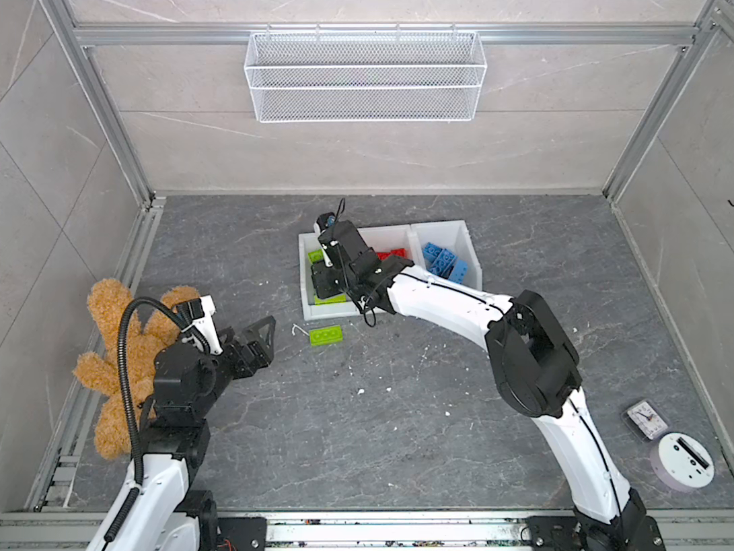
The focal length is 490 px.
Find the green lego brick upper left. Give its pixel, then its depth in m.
(334, 334), 0.978 m
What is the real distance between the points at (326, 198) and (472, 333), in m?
0.687
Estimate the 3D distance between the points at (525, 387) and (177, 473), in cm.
41.7
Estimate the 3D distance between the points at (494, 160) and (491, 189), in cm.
9.9
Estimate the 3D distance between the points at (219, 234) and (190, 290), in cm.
21.2
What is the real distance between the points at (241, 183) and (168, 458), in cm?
78.2
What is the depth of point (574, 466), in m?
0.623
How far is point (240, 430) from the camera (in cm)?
86.4
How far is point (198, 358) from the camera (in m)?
0.652
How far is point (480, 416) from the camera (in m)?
0.879
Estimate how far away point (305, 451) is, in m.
0.842
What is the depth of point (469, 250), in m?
1.034
